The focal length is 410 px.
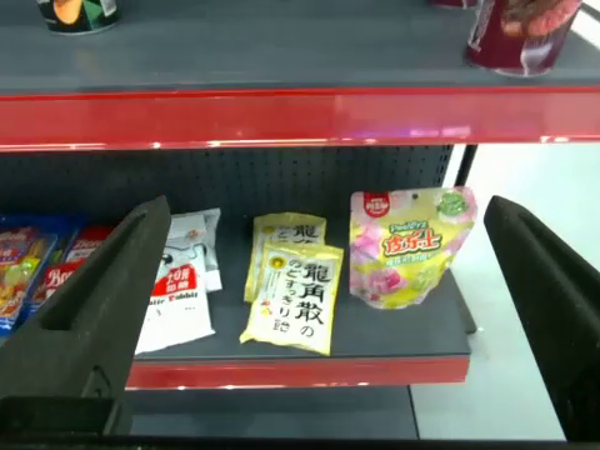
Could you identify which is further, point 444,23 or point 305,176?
point 305,176

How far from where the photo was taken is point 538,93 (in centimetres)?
29.2

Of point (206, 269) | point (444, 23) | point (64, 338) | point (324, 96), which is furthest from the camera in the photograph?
point (206, 269)

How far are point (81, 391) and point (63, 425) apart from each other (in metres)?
0.01

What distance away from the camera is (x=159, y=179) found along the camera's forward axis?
2.424ft

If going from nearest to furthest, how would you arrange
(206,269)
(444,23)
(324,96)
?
(324,96)
(444,23)
(206,269)

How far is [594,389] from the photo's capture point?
0.261ft

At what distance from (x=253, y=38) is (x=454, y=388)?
3.371ft

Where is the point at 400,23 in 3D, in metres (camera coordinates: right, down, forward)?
(0.093, -0.185, 0.380)

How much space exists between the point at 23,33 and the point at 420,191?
0.48 meters

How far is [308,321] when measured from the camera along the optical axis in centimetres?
62.0

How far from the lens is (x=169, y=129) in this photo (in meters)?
0.29

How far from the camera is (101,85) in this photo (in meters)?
0.29

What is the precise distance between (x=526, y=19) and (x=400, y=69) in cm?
8.4

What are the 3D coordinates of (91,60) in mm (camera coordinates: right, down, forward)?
(-165, -131, 327)

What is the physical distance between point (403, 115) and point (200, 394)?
87.7 centimetres

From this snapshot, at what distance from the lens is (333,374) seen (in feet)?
2.00

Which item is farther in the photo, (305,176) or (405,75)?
(305,176)

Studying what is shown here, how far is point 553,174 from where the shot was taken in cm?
168.1

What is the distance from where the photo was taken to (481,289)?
4.203ft

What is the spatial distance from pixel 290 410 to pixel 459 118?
837 millimetres

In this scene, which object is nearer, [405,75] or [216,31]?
[405,75]

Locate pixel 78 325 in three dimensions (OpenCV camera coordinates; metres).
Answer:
(-0.043, 0.020, 0.080)
